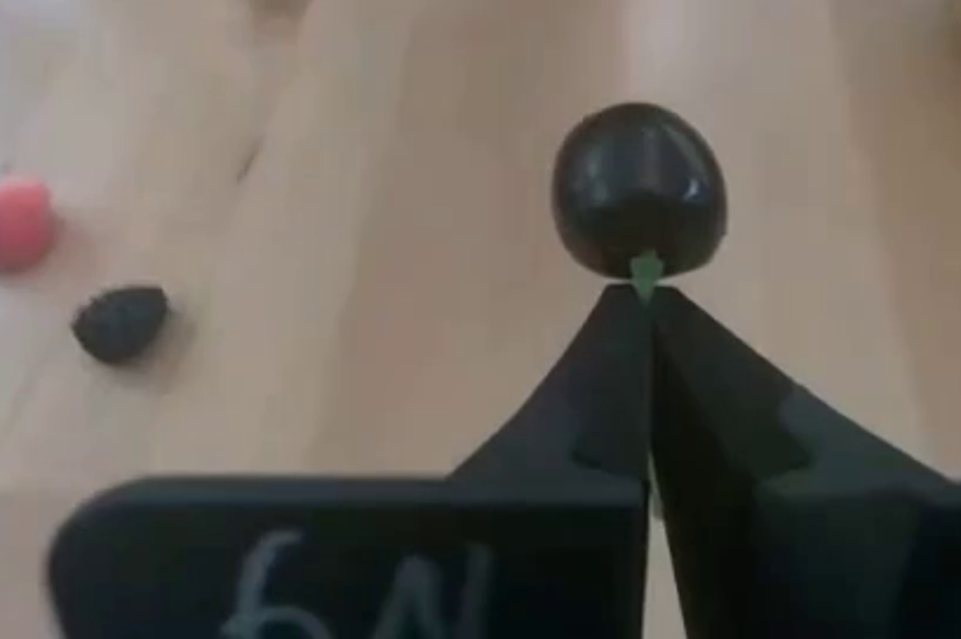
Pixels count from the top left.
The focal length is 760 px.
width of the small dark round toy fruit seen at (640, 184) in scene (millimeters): 26
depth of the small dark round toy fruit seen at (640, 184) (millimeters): 111
